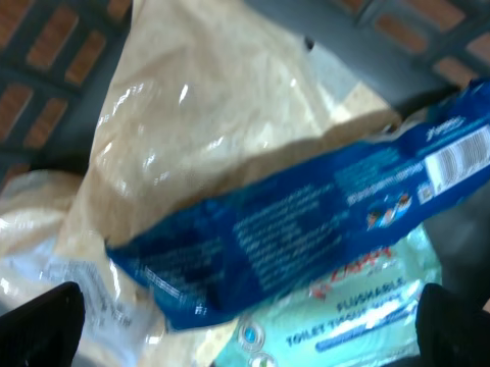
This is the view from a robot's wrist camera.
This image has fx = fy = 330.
Operator: Of the two objects the barcode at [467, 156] and the blue pack, which is at the smaller distance from the gripper's fingertips?
1) the barcode
2) the blue pack
Robot: 2
Operator: Is the pale blue packet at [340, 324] on the right-hand or left-hand side of the barcode in this picture?
1) left
2) right
Robot: 1
Operator: Which direction in the image, down or up, should the pale blue packet be moved toward the blue pack?
1) down
2) up
Robot: 2
